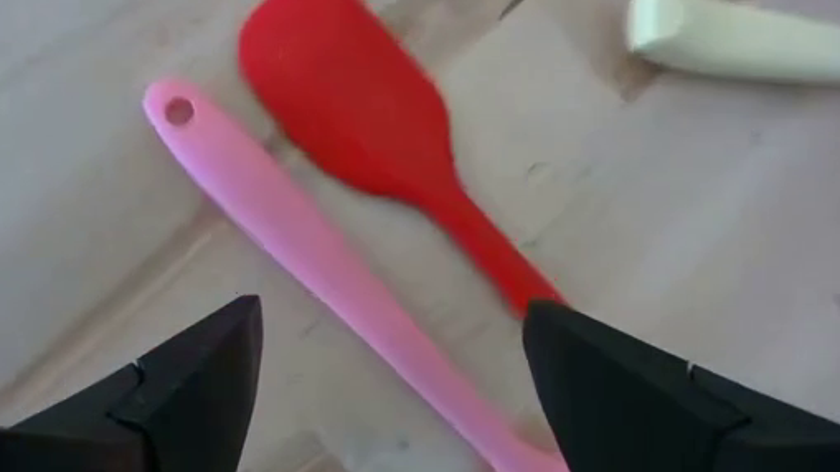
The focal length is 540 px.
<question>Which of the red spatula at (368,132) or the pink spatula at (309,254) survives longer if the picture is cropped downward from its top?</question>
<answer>the pink spatula</answer>
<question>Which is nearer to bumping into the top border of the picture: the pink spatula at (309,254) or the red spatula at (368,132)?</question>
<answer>the red spatula</answer>
